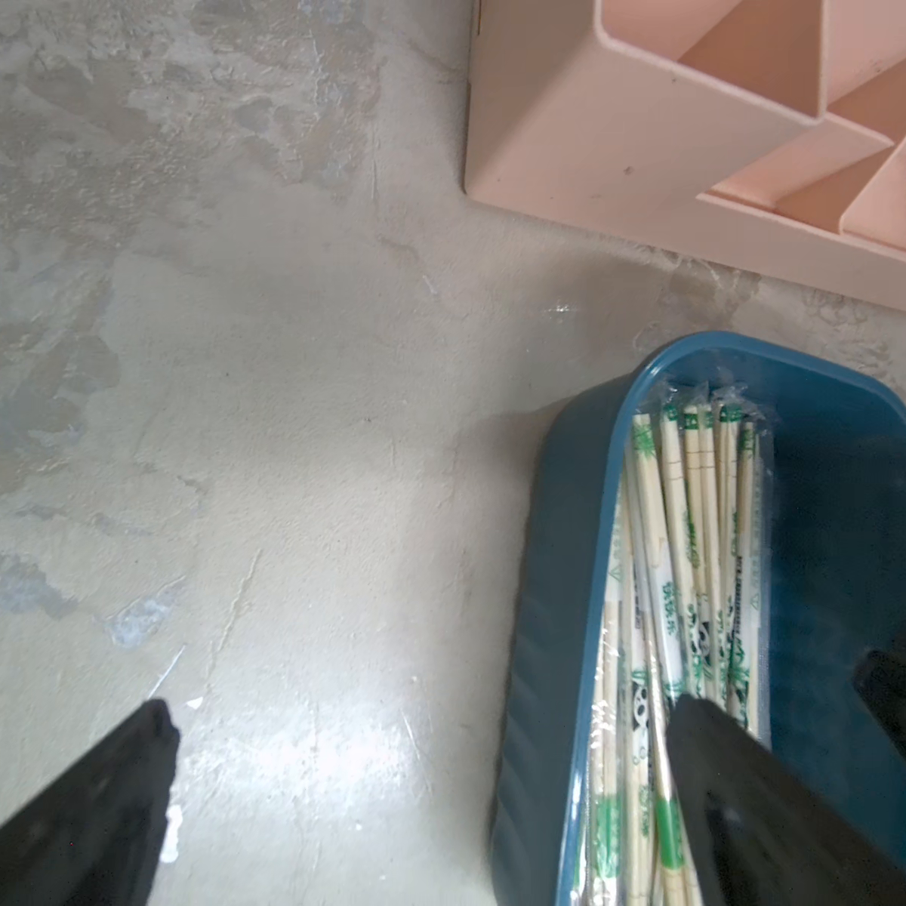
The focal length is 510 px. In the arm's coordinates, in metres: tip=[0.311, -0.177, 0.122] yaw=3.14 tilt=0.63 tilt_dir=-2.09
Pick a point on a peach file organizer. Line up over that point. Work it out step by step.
Peach file organizer: pixel (889, 152)
Spot straight below the gripper: (338, 599)
Error right in the image ≈ 0.204 m
Error up in the image ≈ 0.163 m
Image right, in the arm's axes = (cos(yaw), sin(yaw)) = (cos(3.14), sin(3.14)) = (-1.000, 0.002)
Image up, in the arm's axes = (-sin(yaw), cos(yaw)) = (-0.002, -1.000)
Move = error right × image right + error up × image up = 0.204 × (-1.000, 0.002) + 0.163 × (-0.002, -1.000) = (-0.204, -0.163) m
Target = tip + move = (0.311, -0.177) + (-0.204, -0.163) = (0.107, -0.340) m
Distance to move = √((-0.204)² + (-0.163)²) = 0.261 m
Lined up already (within 0.02 m)? 0.261 ≥ 0.02, so no
